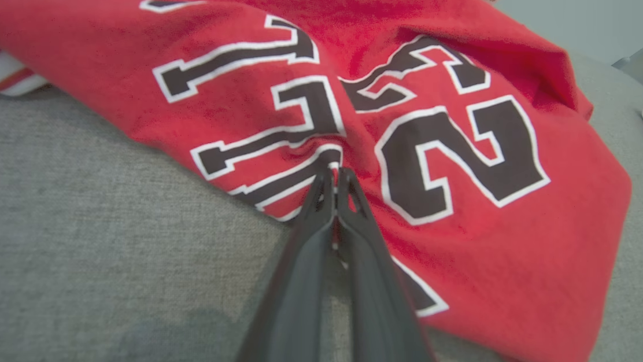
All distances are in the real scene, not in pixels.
<question>What distance separates the point at (x=166, y=29) from the point at (x=115, y=236)?</question>
<answer>Approx. 0.075 m.</answer>
<question>Please tell me whether the point at (x=166, y=29) or the point at (x=619, y=343) is farther from the camera.</question>
<answer>The point at (x=619, y=343).</answer>
<question>Which of these is closer to the viewer: the point at (x=58, y=15) or the point at (x=405, y=62)?</question>
<answer>The point at (x=58, y=15).</answer>
<question>Is it more than 0.1 m from the camera to the point at (x=448, y=41)? Return a boolean.</question>
<answer>True</answer>
